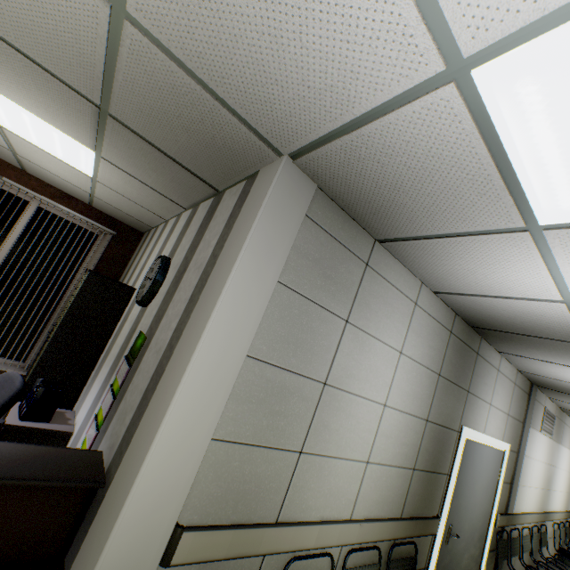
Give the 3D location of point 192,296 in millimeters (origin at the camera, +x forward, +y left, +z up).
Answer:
(1975, 639, -77)

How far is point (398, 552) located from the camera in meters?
2.78

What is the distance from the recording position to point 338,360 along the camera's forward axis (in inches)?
84.5

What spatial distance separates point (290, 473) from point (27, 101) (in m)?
3.59

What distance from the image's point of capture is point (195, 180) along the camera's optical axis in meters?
2.54

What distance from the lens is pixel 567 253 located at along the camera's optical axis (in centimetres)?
158

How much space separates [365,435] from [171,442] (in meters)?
1.63

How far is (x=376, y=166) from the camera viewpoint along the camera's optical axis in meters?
1.52

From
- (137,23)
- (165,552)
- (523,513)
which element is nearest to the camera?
(137,23)

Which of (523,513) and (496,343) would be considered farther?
(523,513)

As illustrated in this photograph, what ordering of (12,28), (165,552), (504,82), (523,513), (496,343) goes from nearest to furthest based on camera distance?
(504,82)
(165,552)
(12,28)
(496,343)
(523,513)

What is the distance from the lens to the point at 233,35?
1145 millimetres

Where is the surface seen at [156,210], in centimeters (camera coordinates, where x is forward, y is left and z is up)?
(392, 177, 102)

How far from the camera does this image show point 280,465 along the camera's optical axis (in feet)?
6.16

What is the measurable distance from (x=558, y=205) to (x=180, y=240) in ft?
9.68

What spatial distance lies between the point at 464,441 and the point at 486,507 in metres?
1.53

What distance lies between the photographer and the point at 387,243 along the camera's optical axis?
89.1 inches

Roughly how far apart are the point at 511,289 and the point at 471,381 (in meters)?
1.87

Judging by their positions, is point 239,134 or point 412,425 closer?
point 239,134

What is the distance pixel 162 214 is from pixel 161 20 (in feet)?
9.85

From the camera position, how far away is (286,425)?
189 centimetres

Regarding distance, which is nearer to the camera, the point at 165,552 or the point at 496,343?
the point at 165,552

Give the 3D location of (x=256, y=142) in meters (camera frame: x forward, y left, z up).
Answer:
(1.72, 0.17, 0.86)
